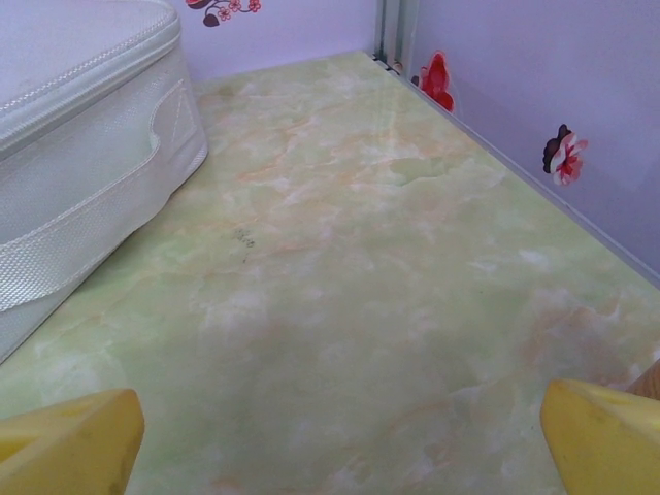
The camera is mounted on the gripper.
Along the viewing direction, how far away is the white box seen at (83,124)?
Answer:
17.8 cm
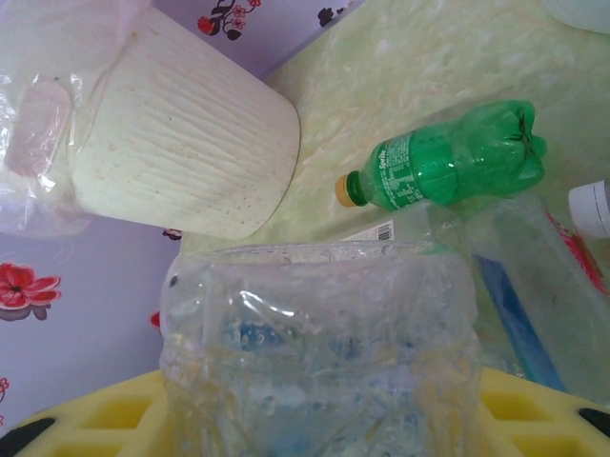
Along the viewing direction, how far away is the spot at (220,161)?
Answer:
39.9 cm
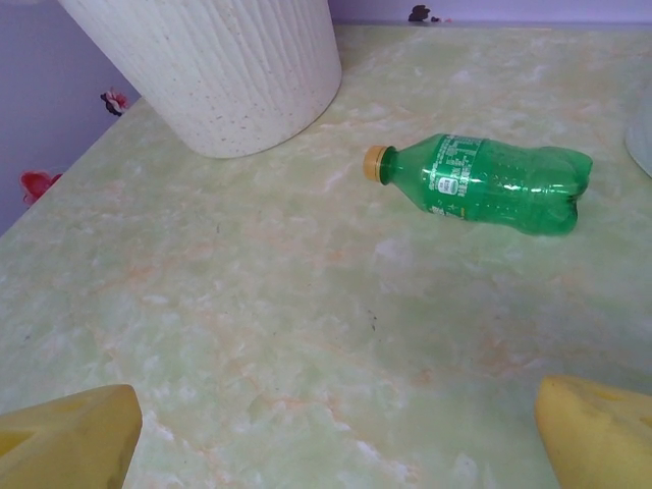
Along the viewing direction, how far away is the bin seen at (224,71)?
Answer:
35.3 cm
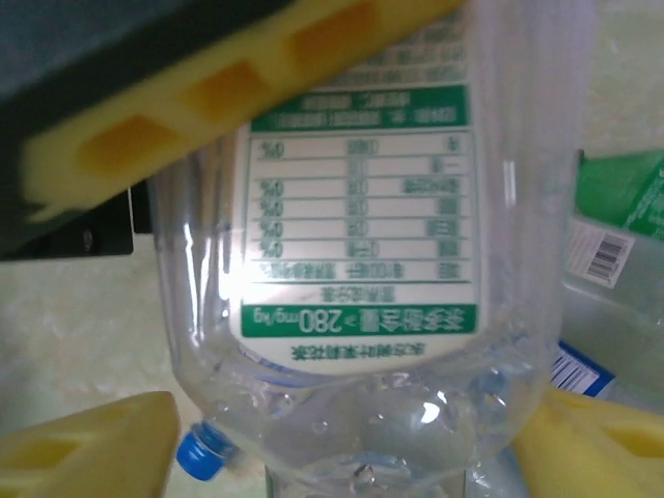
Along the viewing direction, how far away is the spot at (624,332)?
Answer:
20.3 cm
